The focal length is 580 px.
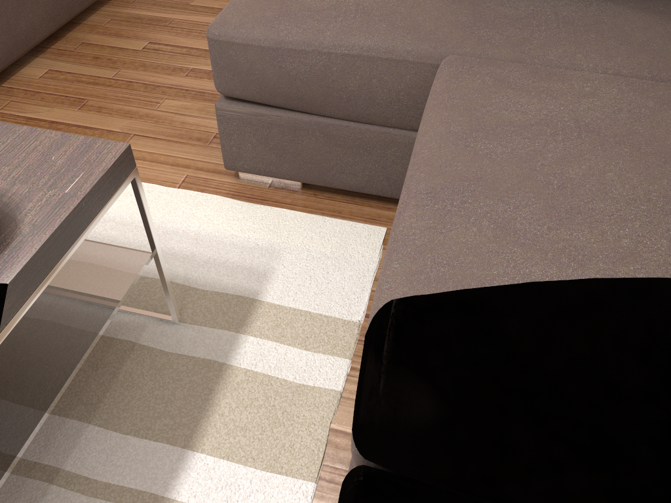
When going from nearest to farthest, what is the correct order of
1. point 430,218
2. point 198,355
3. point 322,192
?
point 430,218, point 198,355, point 322,192

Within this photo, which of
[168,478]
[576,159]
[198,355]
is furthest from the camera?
[198,355]

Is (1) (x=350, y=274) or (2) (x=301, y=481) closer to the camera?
(2) (x=301, y=481)

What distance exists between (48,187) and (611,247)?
3.12 feet

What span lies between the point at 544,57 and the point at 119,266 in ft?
3.65

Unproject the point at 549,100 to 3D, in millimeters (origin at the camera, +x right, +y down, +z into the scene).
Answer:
(454, -321, 1234)

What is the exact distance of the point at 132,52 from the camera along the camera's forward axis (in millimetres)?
2562

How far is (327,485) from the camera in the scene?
4.01 feet

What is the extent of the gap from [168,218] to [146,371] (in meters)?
0.55

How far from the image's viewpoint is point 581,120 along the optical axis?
3.83 ft

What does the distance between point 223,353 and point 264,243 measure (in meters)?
0.40

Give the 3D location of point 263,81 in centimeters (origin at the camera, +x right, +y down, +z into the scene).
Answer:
(-20, -47, 161)

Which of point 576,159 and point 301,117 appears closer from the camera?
point 576,159

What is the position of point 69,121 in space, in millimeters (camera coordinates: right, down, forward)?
(-997, -487, 2174)

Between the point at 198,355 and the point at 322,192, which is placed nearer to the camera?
the point at 198,355

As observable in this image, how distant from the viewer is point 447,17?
1521mm

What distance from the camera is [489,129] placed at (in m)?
1.16

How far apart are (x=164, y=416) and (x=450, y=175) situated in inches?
32.8

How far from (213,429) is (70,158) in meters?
0.65

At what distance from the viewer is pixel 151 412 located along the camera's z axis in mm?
1328

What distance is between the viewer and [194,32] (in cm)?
271

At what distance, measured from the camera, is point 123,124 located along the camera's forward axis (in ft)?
7.11

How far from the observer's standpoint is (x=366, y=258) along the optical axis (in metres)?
1.69
